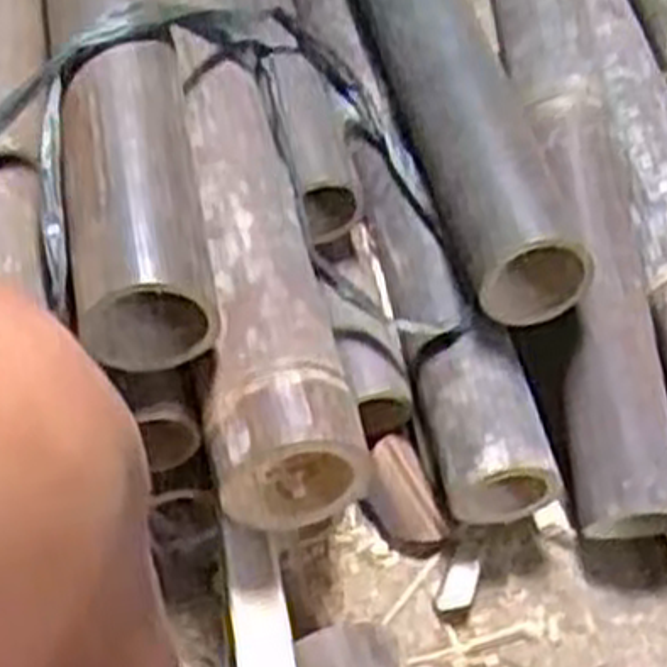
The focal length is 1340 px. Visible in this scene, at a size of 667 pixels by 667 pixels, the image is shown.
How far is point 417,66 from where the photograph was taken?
97.1 cm

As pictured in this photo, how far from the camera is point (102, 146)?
2.490 feet

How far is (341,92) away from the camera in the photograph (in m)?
0.967

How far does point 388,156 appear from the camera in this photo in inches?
37.33

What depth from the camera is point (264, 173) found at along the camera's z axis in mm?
816

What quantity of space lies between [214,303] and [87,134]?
13.4 cm

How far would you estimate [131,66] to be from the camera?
2.524 ft

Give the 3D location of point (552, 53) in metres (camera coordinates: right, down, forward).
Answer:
(0.151, -0.194, 0.948)

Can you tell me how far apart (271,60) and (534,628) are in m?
0.402

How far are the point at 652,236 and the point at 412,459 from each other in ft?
0.779

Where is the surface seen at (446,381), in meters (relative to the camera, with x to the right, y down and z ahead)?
(0.068, 0.030, 0.831)

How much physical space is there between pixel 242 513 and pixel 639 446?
0.252 m

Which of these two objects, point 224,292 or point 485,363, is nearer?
point 224,292

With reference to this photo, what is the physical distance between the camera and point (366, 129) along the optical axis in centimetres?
97.9

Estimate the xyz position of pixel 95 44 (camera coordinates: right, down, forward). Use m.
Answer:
(-0.139, -0.169, 0.779)

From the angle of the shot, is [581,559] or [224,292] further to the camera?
[581,559]

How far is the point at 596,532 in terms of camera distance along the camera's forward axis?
0.836 m

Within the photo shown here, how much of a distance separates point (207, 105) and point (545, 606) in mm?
370

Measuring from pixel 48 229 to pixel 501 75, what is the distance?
0.352 metres

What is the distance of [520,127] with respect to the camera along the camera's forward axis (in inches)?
35.92
